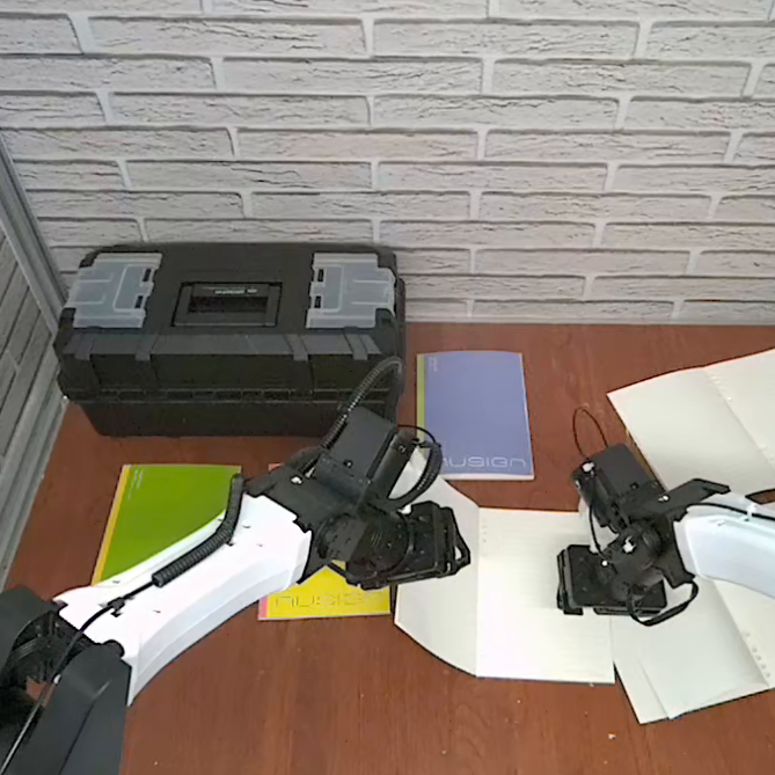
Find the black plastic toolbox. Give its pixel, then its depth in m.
(166, 338), 0.972 m
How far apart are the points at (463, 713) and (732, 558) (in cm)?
37.0
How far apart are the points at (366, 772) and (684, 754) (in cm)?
32.4
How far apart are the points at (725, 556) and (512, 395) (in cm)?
53.4
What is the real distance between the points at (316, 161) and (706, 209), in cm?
51.9
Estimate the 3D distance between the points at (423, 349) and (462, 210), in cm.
20.1
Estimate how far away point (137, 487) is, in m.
1.042
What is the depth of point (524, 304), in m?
1.247
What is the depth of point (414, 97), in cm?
100.6
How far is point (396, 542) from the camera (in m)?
0.749
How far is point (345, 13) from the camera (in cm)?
92.0
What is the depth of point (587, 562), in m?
0.868
